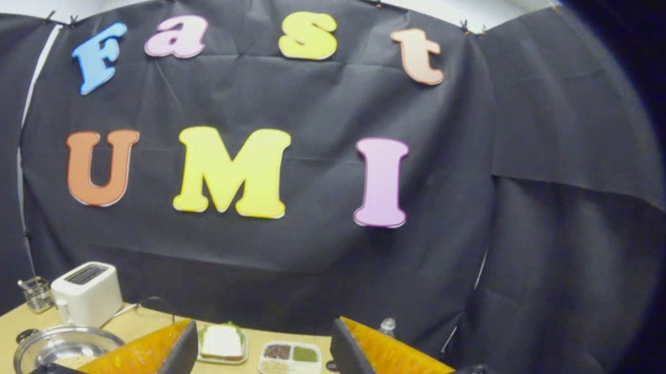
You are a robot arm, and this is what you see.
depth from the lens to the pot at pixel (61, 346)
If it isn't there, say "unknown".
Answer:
9.9 inches or so.
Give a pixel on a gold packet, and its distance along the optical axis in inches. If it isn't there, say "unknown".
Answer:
unknown
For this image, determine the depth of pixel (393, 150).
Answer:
Pixel (393, 150) sits about 33.2 inches away.
